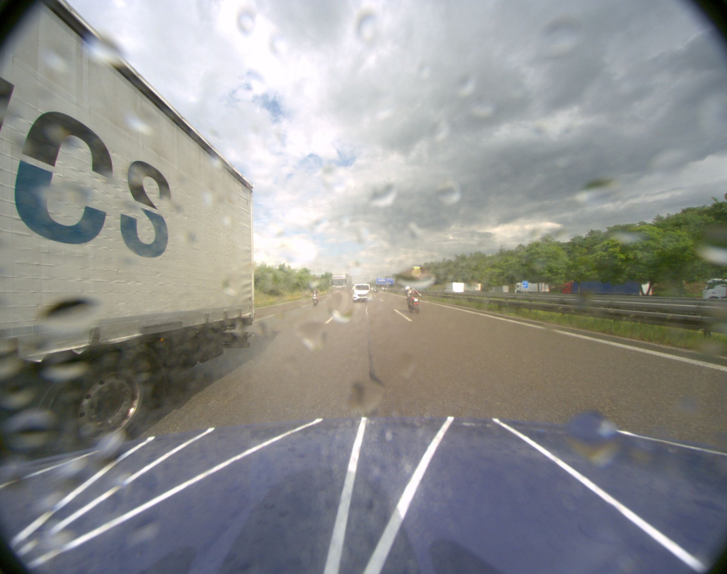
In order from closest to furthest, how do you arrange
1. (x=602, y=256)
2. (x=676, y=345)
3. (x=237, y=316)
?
(x=237, y=316) < (x=676, y=345) < (x=602, y=256)

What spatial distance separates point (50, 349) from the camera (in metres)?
1.94

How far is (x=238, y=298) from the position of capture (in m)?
4.84

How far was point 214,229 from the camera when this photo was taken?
13.7 ft

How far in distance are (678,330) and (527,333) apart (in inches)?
125

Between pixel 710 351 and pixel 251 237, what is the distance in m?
9.81

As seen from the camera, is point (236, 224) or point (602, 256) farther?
point (602, 256)

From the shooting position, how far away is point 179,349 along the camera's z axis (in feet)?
12.3

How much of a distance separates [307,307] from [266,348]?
15133 mm

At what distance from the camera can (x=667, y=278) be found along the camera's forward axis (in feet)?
103

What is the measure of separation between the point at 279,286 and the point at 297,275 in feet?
59.2

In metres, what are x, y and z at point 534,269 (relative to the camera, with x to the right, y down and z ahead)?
(35.19, -4.14, 52.89)

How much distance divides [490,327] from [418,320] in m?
3.28

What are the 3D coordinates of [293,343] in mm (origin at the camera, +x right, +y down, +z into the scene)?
(-2205, 1650, 7883)

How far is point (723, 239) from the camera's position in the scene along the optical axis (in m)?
25.9

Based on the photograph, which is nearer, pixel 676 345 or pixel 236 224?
pixel 236 224

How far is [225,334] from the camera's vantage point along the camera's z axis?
16.1 ft

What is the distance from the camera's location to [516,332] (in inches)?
334

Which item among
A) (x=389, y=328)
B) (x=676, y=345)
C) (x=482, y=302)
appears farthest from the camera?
(x=482, y=302)

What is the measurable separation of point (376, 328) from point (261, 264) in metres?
39.0

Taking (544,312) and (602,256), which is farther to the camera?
(602,256)

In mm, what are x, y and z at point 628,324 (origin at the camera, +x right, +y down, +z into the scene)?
(7218, 938, 6985)
